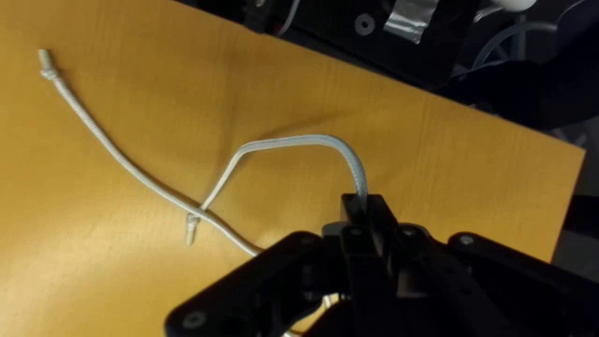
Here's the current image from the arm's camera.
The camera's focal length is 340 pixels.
From the camera's viewpoint, the farther of the spot at pixel (562, 172) and the spot at pixel (157, 304) is the spot at pixel (562, 172).
The depth of the spot at pixel (286, 249) is 11 cm.
The range from the camera to the spot at pixel (235, 203) is 33 cm.
The spot at pixel (518, 212) sits 37 cm from the camera.
The estimated distance from the spot at pixel (286, 249) to the spot at pixel (562, 172) is 39 cm.
The depth of the spot at pixel (20, 44) is 30 cm.
